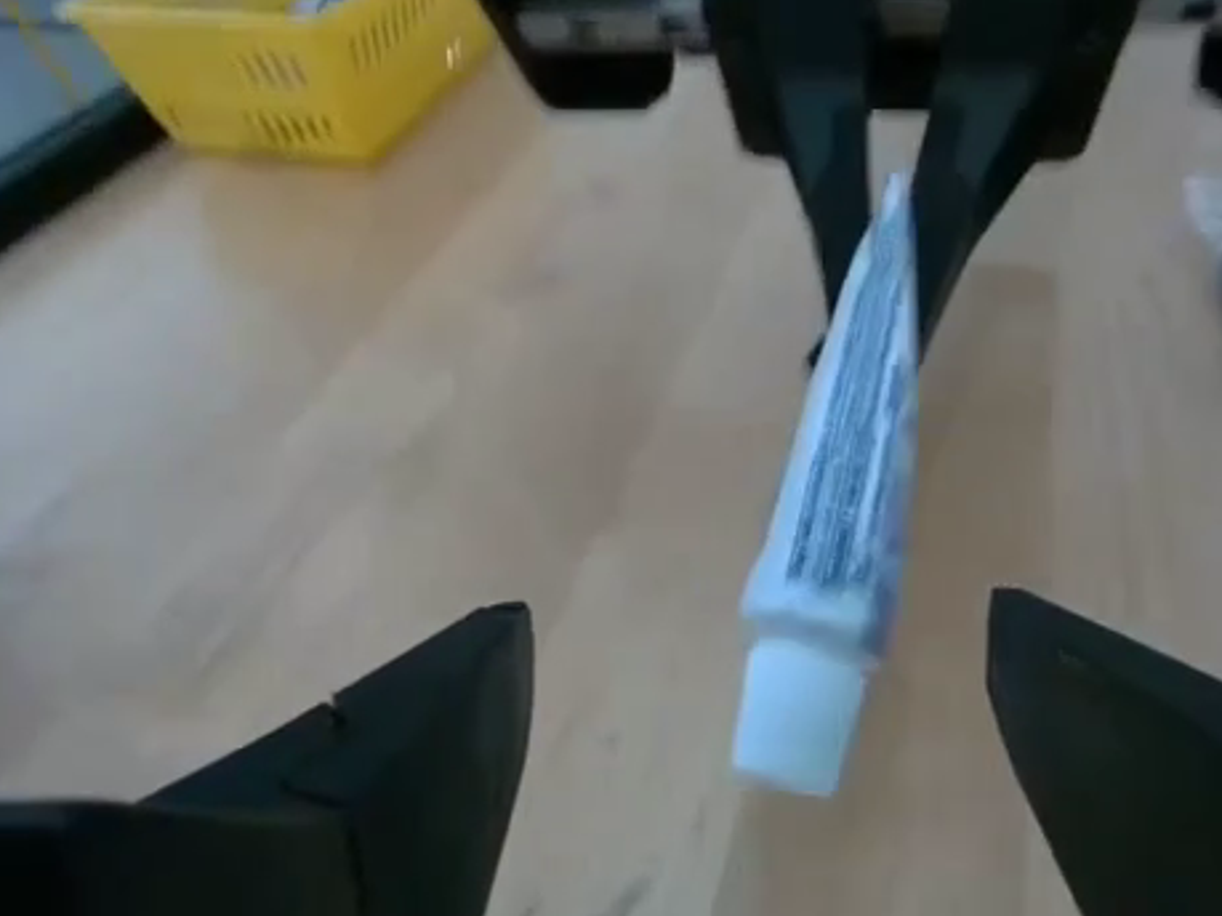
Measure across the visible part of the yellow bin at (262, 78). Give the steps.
True size ≈ 13.0 cm
Edge pixels: (118, 70), (467, 70)
Size in pixels = 467 − 118 = 349 px
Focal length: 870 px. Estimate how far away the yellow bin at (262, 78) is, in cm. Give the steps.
Depth = focal length × true size / size in pixels = 870 × 13.0 / 349 = 32.4 cm
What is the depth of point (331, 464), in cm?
21.8
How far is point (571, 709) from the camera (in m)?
0.165
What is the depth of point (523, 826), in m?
0.151
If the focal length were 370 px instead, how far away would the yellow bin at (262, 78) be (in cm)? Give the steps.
Depth = focal length × true size / size in pixels = 370 × 13.0 / 349 = 13.8 cm
